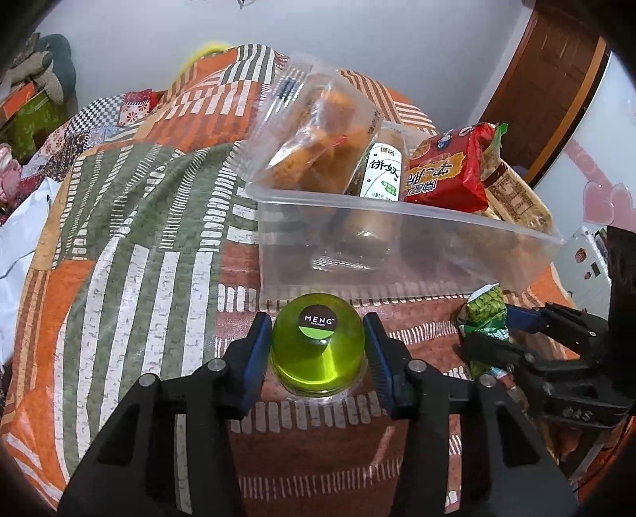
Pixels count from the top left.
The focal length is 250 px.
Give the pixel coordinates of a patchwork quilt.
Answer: <139, 239>
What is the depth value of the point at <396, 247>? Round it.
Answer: Around 0.11m.
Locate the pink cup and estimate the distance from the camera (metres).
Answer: This image doesn't seem to have a pink cup in it.
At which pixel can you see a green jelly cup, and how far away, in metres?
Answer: <317, 350>, 0.10m
